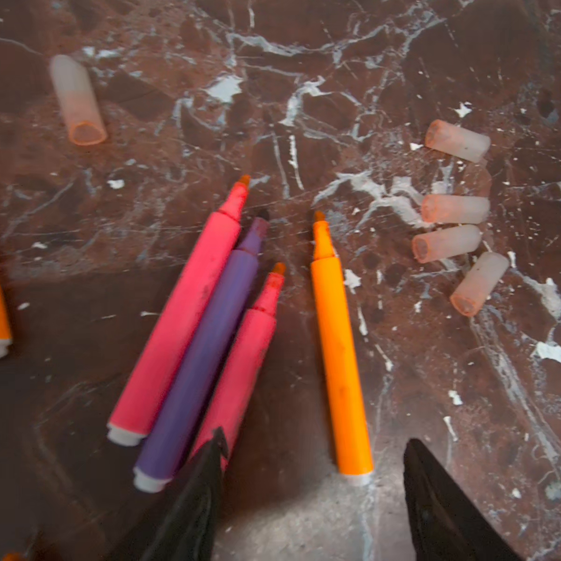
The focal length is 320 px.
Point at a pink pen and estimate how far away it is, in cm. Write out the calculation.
Position in the image: (134, 413)
Opposite edges: (167, 302), (200, 318)
Size in pixels = √((200 - 167)² + (318 - 302)²) = 37 px
Actual size ≈ 1.5 cm
Distance = focal length × actual size / size in pixels = 320 × 1.5 / 37 = 13.0 cm
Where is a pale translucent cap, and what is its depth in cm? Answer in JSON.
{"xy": [78, 106], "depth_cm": 14.7}
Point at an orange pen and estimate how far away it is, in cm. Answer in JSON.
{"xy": [340, 363], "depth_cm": 14.8}
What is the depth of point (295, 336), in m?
0.159
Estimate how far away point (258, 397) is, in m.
0.149
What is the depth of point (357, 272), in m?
0.173
